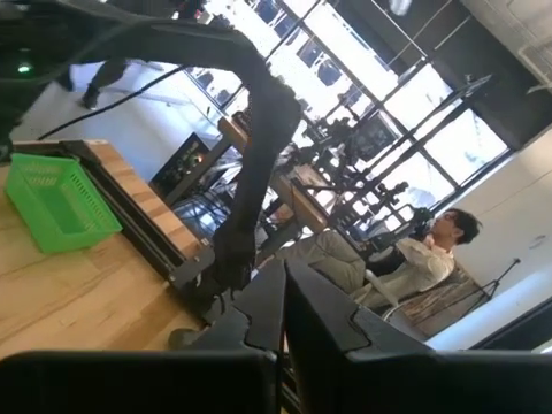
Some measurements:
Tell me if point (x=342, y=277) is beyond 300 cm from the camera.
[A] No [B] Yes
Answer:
[A]
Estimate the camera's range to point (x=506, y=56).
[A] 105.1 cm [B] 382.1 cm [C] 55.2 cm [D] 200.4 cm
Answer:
[B]
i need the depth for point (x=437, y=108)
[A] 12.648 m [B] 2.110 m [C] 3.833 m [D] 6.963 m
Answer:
[C]
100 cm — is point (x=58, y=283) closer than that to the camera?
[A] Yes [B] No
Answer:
[A]
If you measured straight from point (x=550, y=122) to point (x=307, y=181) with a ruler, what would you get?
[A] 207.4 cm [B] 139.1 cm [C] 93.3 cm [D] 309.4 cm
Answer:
[D]
